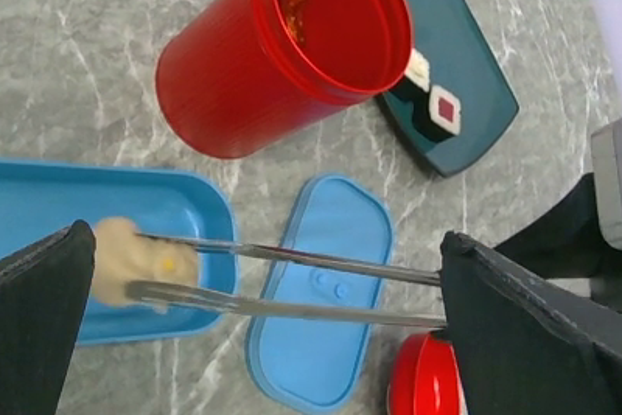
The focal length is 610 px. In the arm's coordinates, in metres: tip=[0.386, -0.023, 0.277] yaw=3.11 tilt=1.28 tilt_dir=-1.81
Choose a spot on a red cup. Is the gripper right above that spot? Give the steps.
Red cup: pixel (237, 84)
Spot straight below the gripper: (27, 320)
Gap right in the picture ~ 0.081 m
Gap up in the picture ~ 0.137 m
Picture right, in the arm's axes = (cos(yaw), sin(yaw)) = (cos(3.11), sin(3.11)) = (-1.000, 0.032)
Picture up, in the arm's axes = (-sin(yaw), cos(yaw)) = (-0.032, -1.000)
Move = gap right * picture right + gap up * picture up = 0.081 * (-1.000, 0.032) + 0.137 * (-0.032, -1.000) = (-0.085, -0.134) m
Target = tip + move = (0.386, -0.023) + (-0.085, -0.134) = (0.301, -0.157) m
Distance to move = sqrt((-0.085)**2 + (-0.134)**2) = 0.159 m
Lined up (within 0.02 m)? 0.159 >= 0.02, so no
